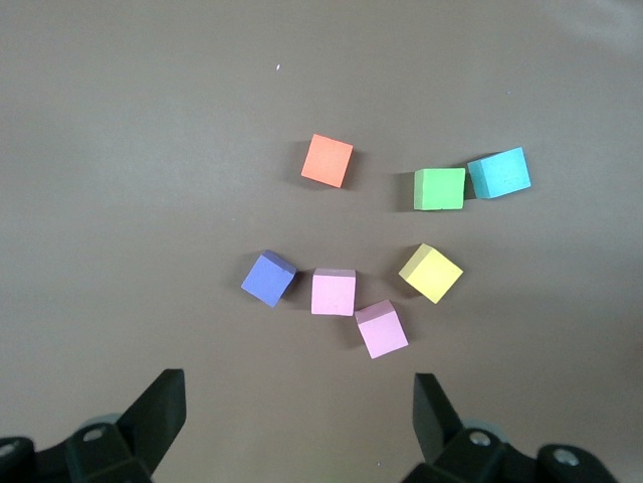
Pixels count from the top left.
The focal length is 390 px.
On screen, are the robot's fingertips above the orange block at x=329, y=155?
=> no
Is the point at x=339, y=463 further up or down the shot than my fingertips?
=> down
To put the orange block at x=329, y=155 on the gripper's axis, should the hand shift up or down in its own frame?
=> up
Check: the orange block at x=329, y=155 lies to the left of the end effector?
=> no
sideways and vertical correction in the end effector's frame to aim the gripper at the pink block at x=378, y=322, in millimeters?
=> right 90 mm, down 89 mm
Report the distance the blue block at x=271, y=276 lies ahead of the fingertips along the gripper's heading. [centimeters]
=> 41.8 cm
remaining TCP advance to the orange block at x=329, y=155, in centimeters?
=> 41.1 cm
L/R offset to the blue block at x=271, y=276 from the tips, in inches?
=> left 2.7 in
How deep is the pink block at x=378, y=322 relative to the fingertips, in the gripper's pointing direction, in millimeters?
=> 415 mm
